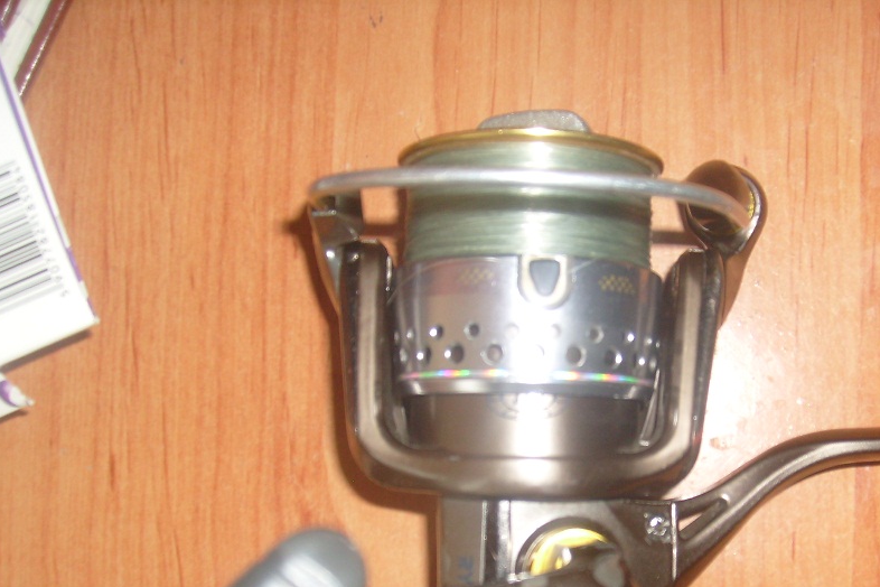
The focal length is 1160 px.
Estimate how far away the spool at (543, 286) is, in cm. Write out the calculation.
Edges: (525, 111), (525, 458)
Physical size ≈ 6.6 cm
Size in the image = 458 − 111 = 347 px
Depth = focal length × physical size / size in the image = 1160 × 6.6 / 347 = 22.1 cm
